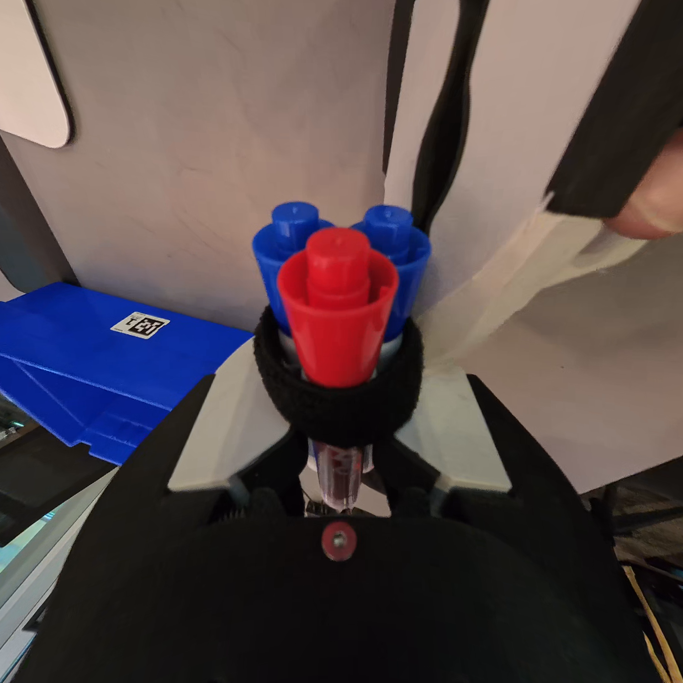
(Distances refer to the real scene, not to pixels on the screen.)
[request] The point at (163,498) and the point at (226,376): distance?
[reply] 3.9 cm.
[request] So how far is the point at (677,579) from the point at (416,642)?
[reply] 295.4 cm.
[request] Tell me the distance from the viewpoint to the point at (226,376).
[reply] 9.3 cm.
[request] Which object has the greater depth, the point at (630,384) or the point at (163,498)?
[reply] The point at (630,384).
[request] Please tell me the depth of the point at (677,579) as seen from the camera.
[reply] 171.5 cm.
[request] the point at (50,15) further than 7 cm from cam
Return a boolean.
[reply] True
[request] depth of the point at (188,122)
[reply] 17.1 cm.
[request] Can you measure the point at (188,122) to the point at (50,15)?
[reply] 8.2 cm.
